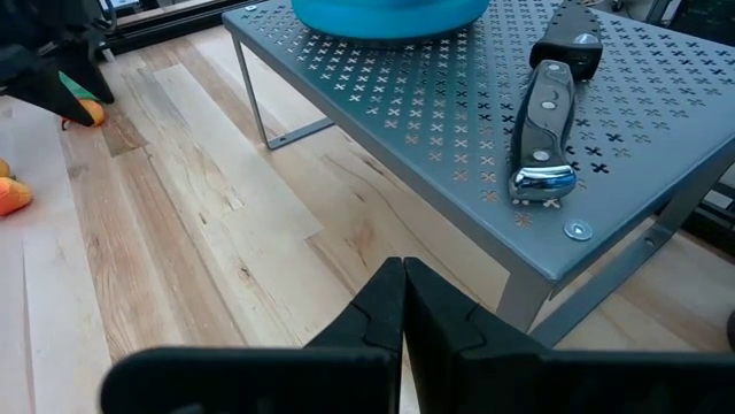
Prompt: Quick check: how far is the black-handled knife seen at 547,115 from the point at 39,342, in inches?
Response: 13.8 in

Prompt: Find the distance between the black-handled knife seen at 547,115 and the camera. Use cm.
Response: 15.7 cm

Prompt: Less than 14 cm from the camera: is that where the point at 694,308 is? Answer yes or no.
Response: no

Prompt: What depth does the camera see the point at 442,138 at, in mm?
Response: 173 mm

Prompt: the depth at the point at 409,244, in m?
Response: 0.303 m

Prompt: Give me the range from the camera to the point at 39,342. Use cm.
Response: 25.9 cm

